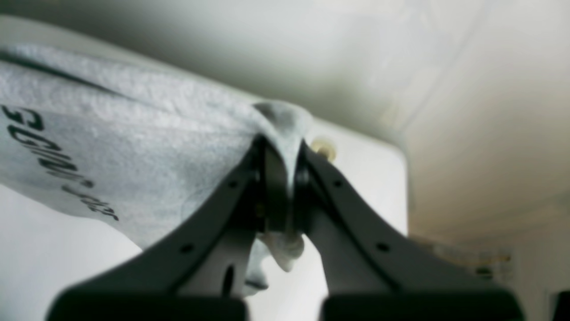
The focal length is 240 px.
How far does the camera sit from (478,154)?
0.612 metres

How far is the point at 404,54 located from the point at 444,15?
3.21 inches

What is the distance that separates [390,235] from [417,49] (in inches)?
18.65

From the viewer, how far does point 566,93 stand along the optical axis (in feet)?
1.391

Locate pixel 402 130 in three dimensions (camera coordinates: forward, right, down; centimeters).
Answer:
(60.7, 29.1, -7.5)

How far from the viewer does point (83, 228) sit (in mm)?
376

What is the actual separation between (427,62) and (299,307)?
1.608 feet

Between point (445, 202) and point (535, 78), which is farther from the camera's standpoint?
point (445, 202)

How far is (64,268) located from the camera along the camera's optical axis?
0.350 m

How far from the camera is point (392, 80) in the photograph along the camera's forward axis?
49.5cm

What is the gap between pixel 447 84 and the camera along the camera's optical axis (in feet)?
1.548

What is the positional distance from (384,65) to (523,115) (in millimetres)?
304

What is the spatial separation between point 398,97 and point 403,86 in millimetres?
31

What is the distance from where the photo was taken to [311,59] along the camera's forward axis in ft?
1.645

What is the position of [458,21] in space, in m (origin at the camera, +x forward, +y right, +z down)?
(0.374, 0.267, -0.215)

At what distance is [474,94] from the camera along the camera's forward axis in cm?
47.4

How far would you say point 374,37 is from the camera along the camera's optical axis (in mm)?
430

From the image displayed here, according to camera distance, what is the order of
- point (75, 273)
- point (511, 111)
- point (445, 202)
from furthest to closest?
1. point (445, 202)
2. point (511, 111)
3. point (75, 273)

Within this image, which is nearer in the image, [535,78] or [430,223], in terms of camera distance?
[535,78]

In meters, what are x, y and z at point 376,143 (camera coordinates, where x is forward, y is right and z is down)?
(0.618, 0.228, -0.044)

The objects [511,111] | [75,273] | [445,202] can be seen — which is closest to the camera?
[75,273]

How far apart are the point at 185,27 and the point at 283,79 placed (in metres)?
0.229

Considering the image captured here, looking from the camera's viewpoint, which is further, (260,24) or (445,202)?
(445,202)
